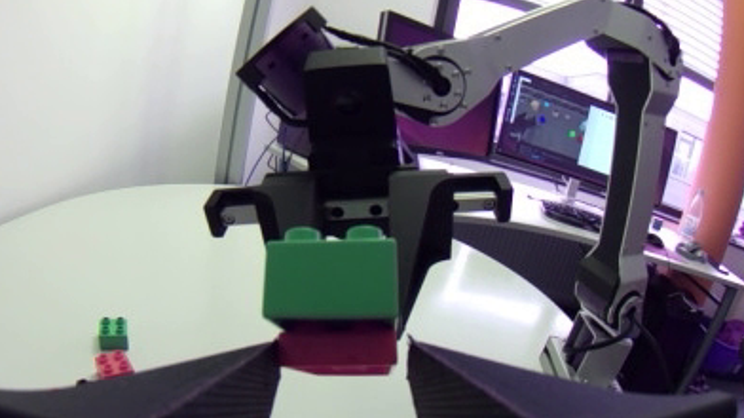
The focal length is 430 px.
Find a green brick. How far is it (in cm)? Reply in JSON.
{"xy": [331, 276], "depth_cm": 10.0}
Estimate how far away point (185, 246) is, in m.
0.657
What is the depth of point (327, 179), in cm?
22.0
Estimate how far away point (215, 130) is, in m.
1.318
